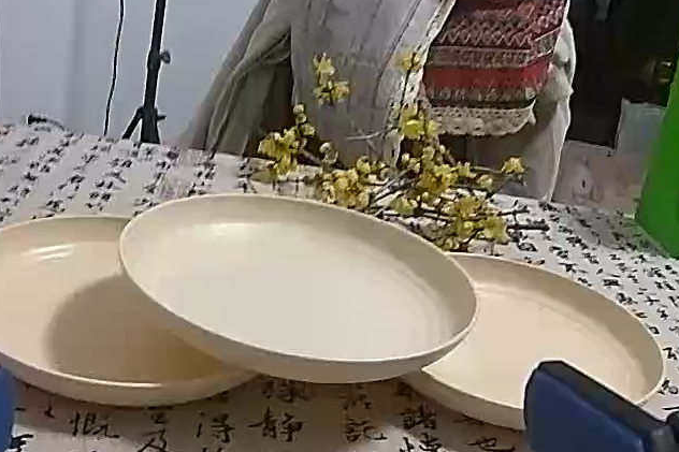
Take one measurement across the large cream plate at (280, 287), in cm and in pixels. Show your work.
Real size: about 19.8 cm
Edge pixels: (120, 248), (469, 328)
Size in pixels = sqrt((469 - 120)^2 + (328 - 248)^2) = 358 px
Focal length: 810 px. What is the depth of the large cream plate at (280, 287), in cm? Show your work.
Distance = focal length * real size / size in pixels = 810 * 19.8 / 358 = 44.8 cm
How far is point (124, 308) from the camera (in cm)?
48.6
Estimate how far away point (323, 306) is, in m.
0.472
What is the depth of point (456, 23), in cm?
124.3
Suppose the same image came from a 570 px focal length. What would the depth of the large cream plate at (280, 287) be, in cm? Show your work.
Distance = focal length * real size / size in pixels = 570 * 19.8 / 358 = 31.5 cm
